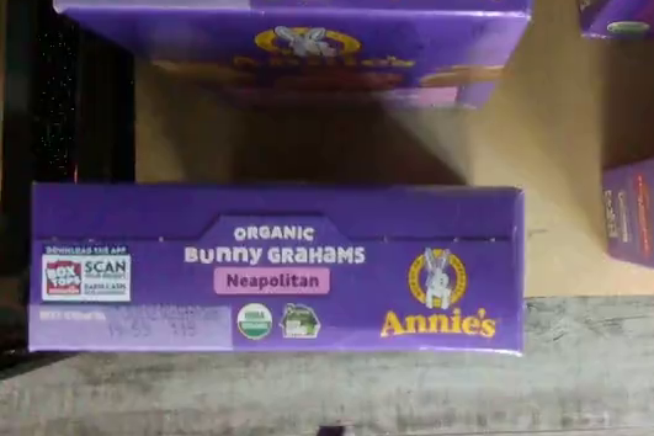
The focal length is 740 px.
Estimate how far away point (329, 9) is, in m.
0.21
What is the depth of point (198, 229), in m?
0.20
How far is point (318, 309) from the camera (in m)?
0.20
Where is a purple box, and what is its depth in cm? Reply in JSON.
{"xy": [163, 269], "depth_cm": 20.4}
